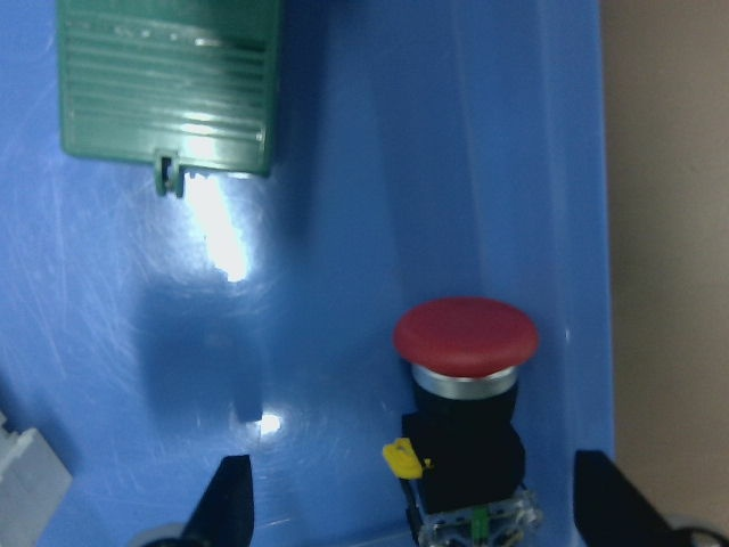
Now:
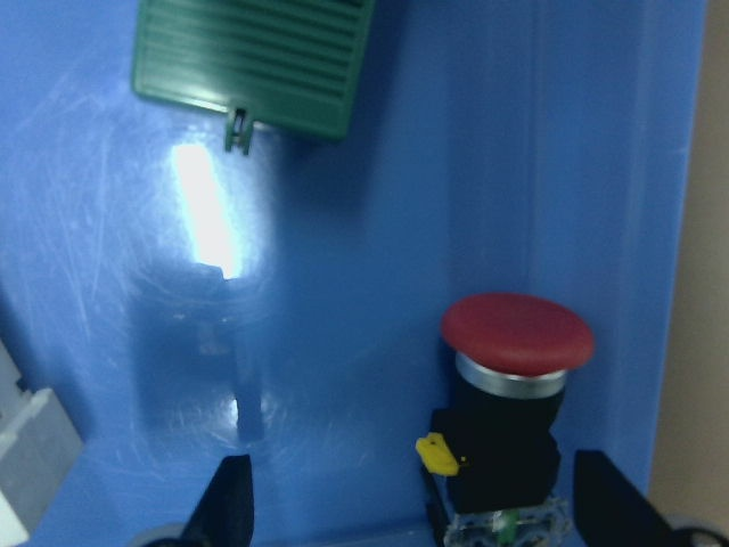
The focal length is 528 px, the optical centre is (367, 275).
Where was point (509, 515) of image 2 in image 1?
[479, 511]
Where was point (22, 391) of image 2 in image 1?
[8, 433]
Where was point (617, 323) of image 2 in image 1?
[562, 316]
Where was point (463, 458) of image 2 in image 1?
[427, 461]
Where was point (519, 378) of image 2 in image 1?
[470, 380]
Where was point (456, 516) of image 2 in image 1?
[426, 517]
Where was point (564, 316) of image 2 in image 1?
[511, 314]
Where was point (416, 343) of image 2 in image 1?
[378, 353]
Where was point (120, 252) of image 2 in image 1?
[84, 296]
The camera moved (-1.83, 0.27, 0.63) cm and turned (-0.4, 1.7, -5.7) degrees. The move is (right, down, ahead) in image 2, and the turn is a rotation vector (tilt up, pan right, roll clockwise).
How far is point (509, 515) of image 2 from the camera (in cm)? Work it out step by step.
In image 1: (479, 511)
Lens distortion: small
Corrected for the turn = (479, 511) rotated by (0.4, -1.7, 5.7) degrees = (439, 514)
Parallax in x = 439 - 509 = -70 px
Pixels from centre = 439 - 367 = 72 px
Depth = (focal length * move right - pixels from centre * move ahead) / parallax = (528 * (-1.83) - 72 * 0.63) / (-70) = (-966.24 - 45.36) / (-70) = -1011.6 / (-70) = 14.5 cm
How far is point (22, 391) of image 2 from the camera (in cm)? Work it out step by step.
In image 1: (8, 433)
Lens distortion: small
Corrected for the turn = (8, 433) rotated by (0.4, -1.7, 5.7) degrees = (-29, 394)
Parallax in x = -29 - 22 = -51 px
Pixels from centre = -29 - 367 = -396 px
Depth = (focal length * move right - pixels from centre * move ahead) / parallax = (528 * (-1.83) - (-396) * 0.63) / (-51) = (-966.24 - (-249.48)) / (-51) = -716.76 / (-51) = 14.1 cm
